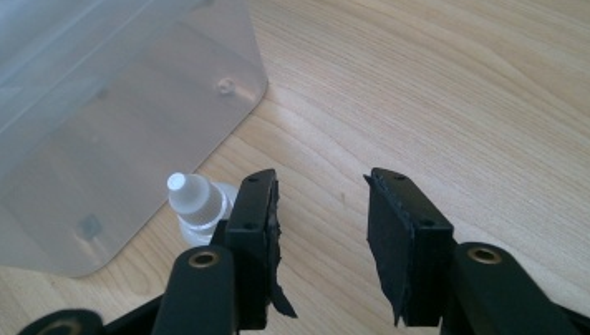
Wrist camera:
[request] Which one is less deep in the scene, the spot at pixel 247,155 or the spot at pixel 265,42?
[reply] The spot at pixel 247,155 is nearer.
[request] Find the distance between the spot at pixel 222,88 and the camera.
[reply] Estimated at 196 millimeters.
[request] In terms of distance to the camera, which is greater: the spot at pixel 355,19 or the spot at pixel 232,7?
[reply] The spot at pixel 355,19 is further.
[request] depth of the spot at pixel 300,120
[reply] I'd estimate 222 millimeters.
